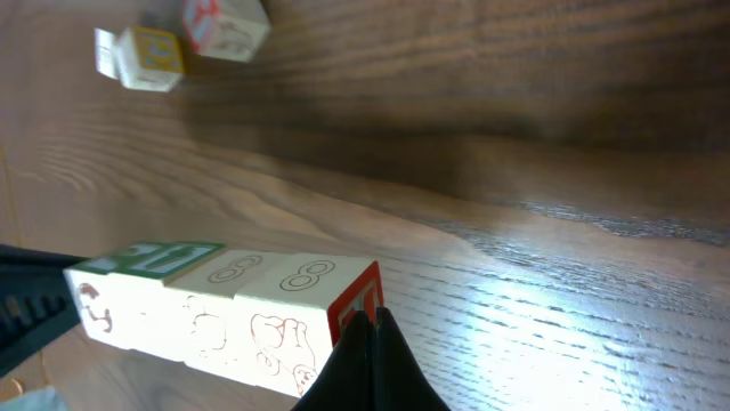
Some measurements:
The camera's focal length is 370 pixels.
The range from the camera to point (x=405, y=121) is 154 mm.
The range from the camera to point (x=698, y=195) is 101 mm.
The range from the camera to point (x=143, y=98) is 302 mm.
